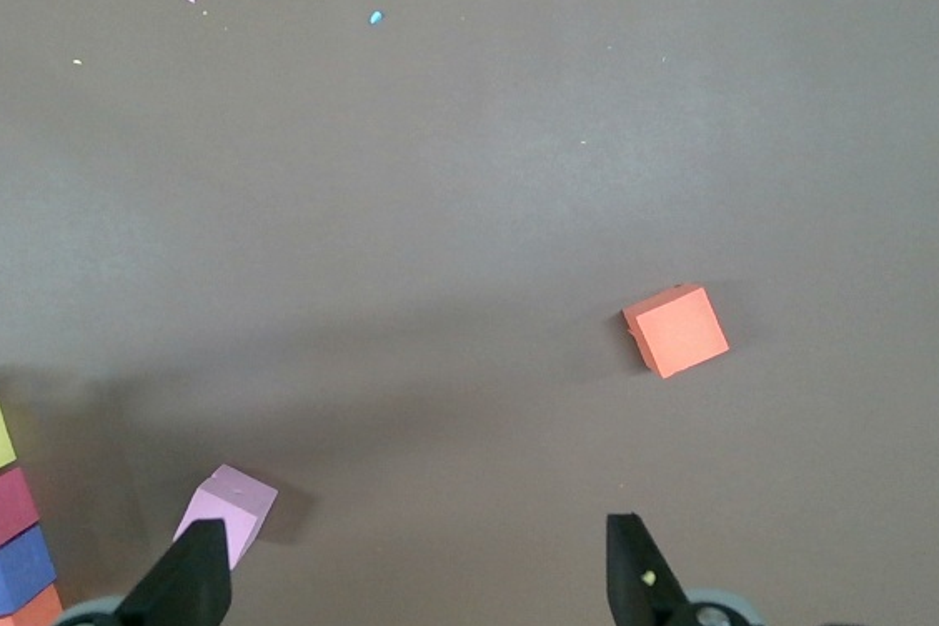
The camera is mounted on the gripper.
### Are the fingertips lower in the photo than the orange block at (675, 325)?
Yes.

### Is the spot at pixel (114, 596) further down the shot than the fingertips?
Yes.

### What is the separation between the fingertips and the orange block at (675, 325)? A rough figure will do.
That's about 425 millimeters.

